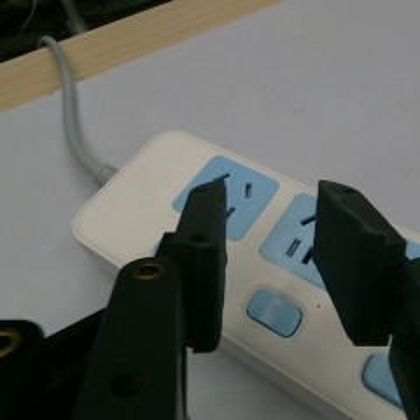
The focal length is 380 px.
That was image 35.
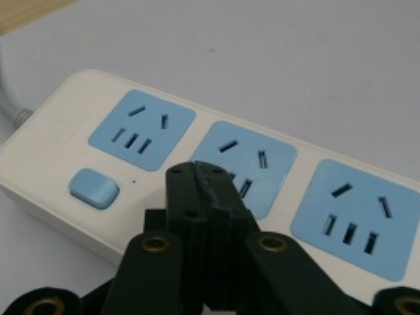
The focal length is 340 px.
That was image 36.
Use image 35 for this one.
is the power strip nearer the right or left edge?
right
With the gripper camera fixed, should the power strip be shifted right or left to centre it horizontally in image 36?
left
